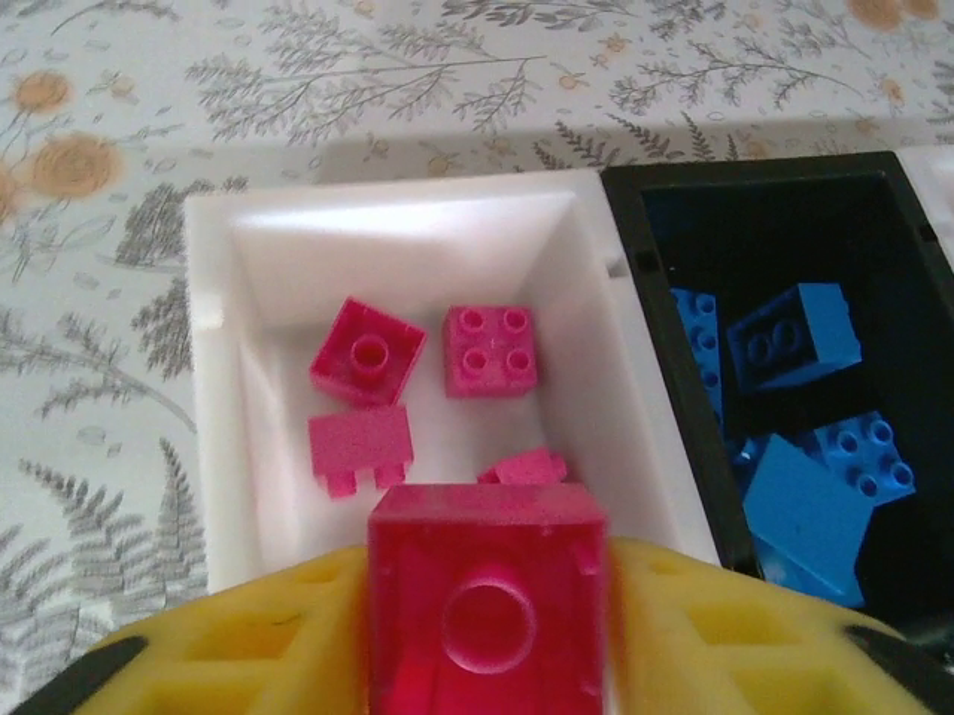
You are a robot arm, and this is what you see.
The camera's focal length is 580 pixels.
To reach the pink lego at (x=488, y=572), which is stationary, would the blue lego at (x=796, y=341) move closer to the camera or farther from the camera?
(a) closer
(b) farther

a

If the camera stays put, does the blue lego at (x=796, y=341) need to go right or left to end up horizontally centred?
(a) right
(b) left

b

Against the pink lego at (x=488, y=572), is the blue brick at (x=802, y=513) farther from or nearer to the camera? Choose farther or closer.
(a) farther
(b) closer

a

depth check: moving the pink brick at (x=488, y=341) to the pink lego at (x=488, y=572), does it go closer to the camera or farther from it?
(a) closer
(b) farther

a

